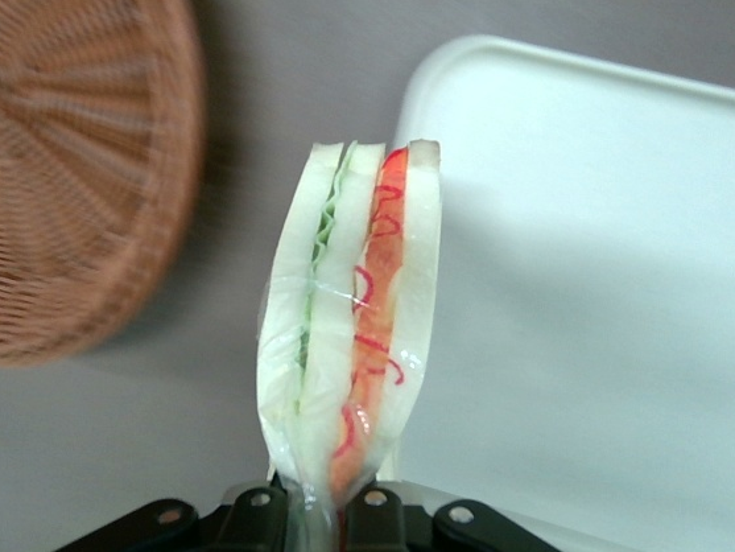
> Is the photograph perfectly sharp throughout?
No, the image is somewhat soft, and parts of it appear blurred.
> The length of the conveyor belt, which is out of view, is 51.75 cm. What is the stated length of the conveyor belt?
51.75 cm
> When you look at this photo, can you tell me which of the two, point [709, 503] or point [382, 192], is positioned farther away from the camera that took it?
point [709, 503]
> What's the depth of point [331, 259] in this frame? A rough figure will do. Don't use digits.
one hundred forty-seven millimetres
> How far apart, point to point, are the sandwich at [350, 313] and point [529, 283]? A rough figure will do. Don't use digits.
one hundred fifty-eight millimetres
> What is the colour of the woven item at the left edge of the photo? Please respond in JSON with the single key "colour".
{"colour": "brown"}
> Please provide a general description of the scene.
A wrapped sandwich with visible fillings is held between the black jaws of a gripper above a grey surface. A round woven wicker item is partly visible on the left, and a pale, smooth tray with rounded corners occupies the right.
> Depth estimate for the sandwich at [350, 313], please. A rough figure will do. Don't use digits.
one hundred thirty-six millimetres
